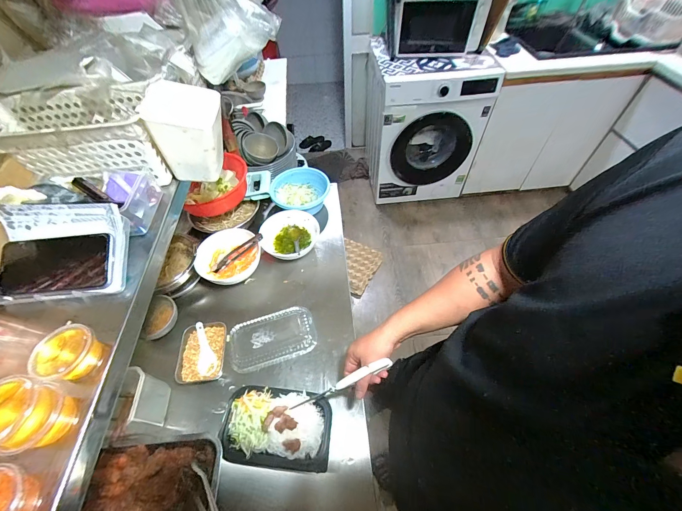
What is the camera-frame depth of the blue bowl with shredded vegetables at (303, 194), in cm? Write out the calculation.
Opposite edges: (269, 190), (329, 190)
Actual span parallel to the image plane ≈ 19.9 cm
Apparent span = 329 − 269 = 60 px
Focal length ≈ 290 px
Depth = focal length × actual span / apparent span = 290 × 19.9 / 60 = 96.2 cm
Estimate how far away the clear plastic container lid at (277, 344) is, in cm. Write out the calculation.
Opposite edges: (228, 354), (315, 327)
Actual span parallel to the image plane ≈ 22.5 cm
Apparent span = √((315 − 228)² + (354 − 327)²) = 91 px
Depth = focal length × actual span / apparent span = 290 × 22.5 / 91 = 71.7 cm
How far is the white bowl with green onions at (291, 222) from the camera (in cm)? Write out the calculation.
Opposite edges: (258, 232), (320, 232)
Actual span parallel to the image plane ≈ 18.6 cm
Apparent span = 320 − 258 = 62 px
Depth = focal length × actual span / apparent span = 290 × 18.6 / 62 = 87.0 cm
